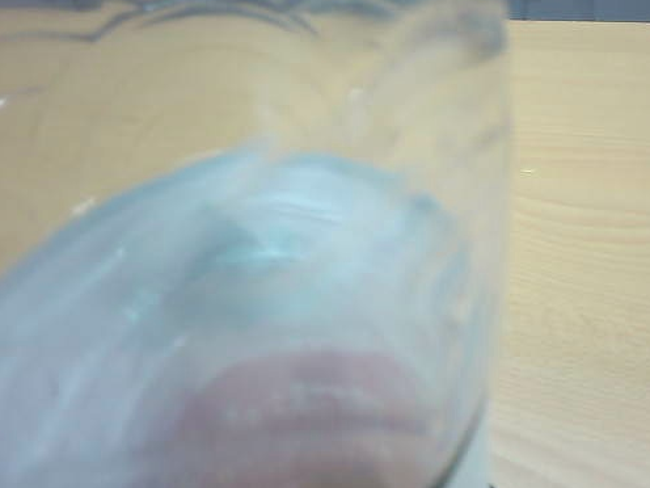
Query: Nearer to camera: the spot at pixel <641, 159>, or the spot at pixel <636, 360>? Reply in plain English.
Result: It looks like the spot at pixel <636, 360> is nearer.
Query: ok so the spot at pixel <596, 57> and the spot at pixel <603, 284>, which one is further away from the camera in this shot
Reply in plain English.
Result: The spot at pixel <596, 57>.
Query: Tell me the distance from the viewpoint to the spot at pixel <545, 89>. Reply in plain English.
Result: I'd say 36.0 cm.
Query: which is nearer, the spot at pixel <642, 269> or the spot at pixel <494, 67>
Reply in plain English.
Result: It's the spot at pixel <642, 269>.
